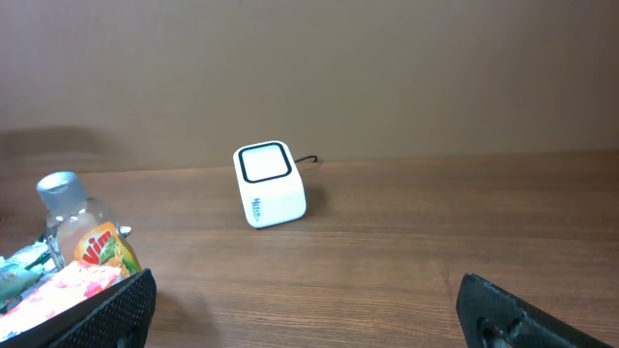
From the fingertips, the distance to the bottle at 84,238 comes to 27.9 cm.
The white scanner at 267,173 appears at a camera distance of 46.0 cm.
To bring the tool in line with the white scanner at 267,173, nudge it left.
